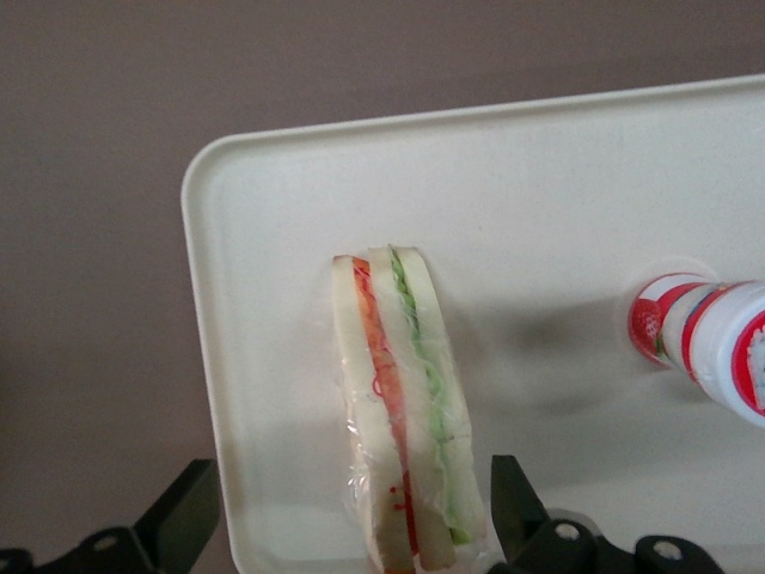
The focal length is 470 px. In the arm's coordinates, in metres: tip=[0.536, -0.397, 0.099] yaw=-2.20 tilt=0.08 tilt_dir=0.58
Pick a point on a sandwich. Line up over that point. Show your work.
Sandwich: pixel (399, 408)
Going straight down, the gripper lands at: (357, 423)
Error right in the image ≈ 0.017 m
Error up in the image ≈ 0.004 m
Image right, in the arm's axes = (cos(yaw), sin(yaw)) = (cos(-2.20), sin(-2.20)) = (-0.589, -0.808)
Image up, in the arm's axes = (-sin(yaw), cos(yaw)) = (0.808, -0.589)
Move = error right * image right + error up * image up = 0.017 * (-0.589, -0.808) + 0.004 * (0.808, -0.589) = (-0.007, -0.016) m
New position = tip + move = (0.536, -0.397) + (-0.007, -0.016) = (0.529, -0.413) m
Distance to move = sqrt((-0.007)^2 + (-0.016)^2) = 0.017 m
Lined up before the move (within 0.02 m)? 0.017 < 0.02, so yes
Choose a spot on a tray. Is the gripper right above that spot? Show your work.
Tray: pixel (539, 215)
Going straight down, the gripper lands at: (357, 423)
Error right in the image ≈ 0.086 m
Error up in the image ≈ 0.080 m
Image right, in the arm's axes = (cos(yaw), sin(yaw)) = (cos(-2.20), sin(-2.20)) = (-0.589, -0.808)
Image up, in the arm's axes = (-sin(yaw), cos(yaw)) = (0.808, -0.589)
Move = error right * image right + error up * image up = 0.086 * (-0.589, -0.808) + 0.080 * (0.808, -0.589) = (0.014, -0.117) m
New position = tip + move = (0.536, -0.397) + (0.014, -0.117) = (0.550, -0.514) m
Distance to move = sqrt(0.014^2 + (-0.117)^2) = 0.118 m
Lined up (within 0.02 m)? 0.118 >= 0.02, so no
